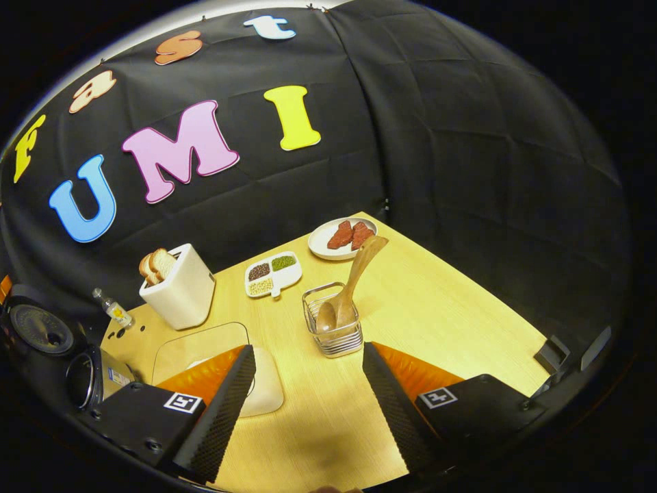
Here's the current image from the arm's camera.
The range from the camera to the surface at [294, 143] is 73.8 cm.
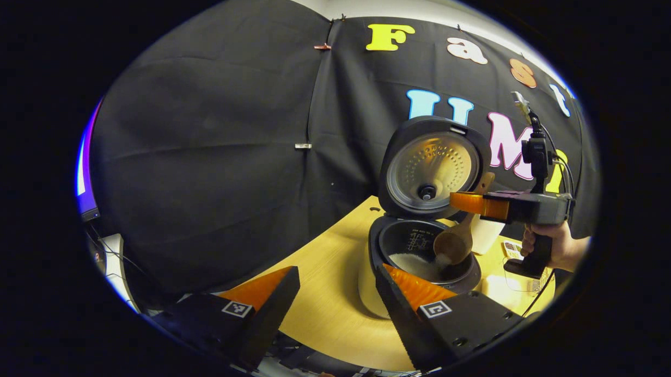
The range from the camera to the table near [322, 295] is 32.4 cm.
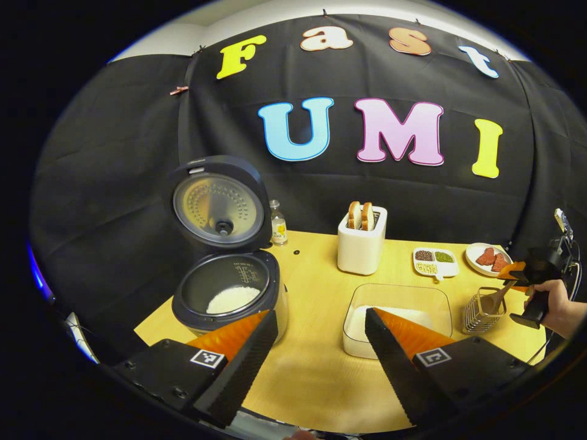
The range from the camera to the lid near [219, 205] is 40.9 cm.
